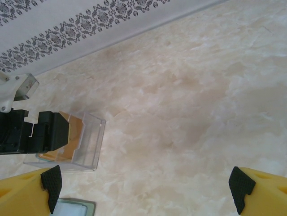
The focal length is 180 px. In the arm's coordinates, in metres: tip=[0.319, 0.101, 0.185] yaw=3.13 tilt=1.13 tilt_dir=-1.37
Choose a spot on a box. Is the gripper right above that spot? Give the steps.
Box: at (87, 144)
Where the gripper would land: (201, 212)
Gap right in the image ≈ -0.204 m
Gap up in the image ≈ 0.132 m
Image right, in the arm's axes = (cos(yaw), sin(yaw)) = (cos(3.13), sin(3.13)) = (-1.000, 0.012)
Image up, in the arm's axes = (-sin(yaw), cos(yaw)) = (-0.012, -1.000)
Move = gap right × image right + gap up × image up = -0.204 × (-1.000, 0.012) + 0.132 × (-0.012, -1.000) = (0.202, -0.134) m
Goal = tip + move = (0.319, 0.101) + (0.202, -0.134) = (0.521, -0.033) m
Length of the move = √(0.202² + (-0.134)²) = 0.242 m
Lined up (within 0.02 m)? 0.242 ≥ 0.02, so no
